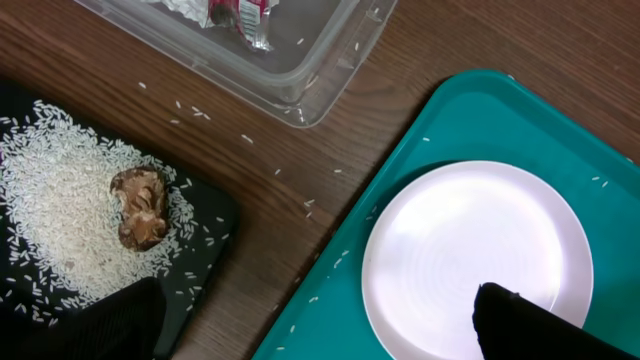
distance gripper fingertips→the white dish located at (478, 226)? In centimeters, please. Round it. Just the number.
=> 23
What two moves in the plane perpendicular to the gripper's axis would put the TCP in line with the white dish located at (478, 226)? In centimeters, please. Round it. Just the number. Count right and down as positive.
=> 14, 9
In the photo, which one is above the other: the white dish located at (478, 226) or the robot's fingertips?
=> the white dish located at (478, 226)
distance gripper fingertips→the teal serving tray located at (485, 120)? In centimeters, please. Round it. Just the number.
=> 25
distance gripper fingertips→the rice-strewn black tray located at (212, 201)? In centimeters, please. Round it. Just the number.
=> 20
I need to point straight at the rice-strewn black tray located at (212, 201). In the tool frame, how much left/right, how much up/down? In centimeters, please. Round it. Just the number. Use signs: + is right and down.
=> -9, 6
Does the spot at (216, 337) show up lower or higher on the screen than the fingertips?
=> lower
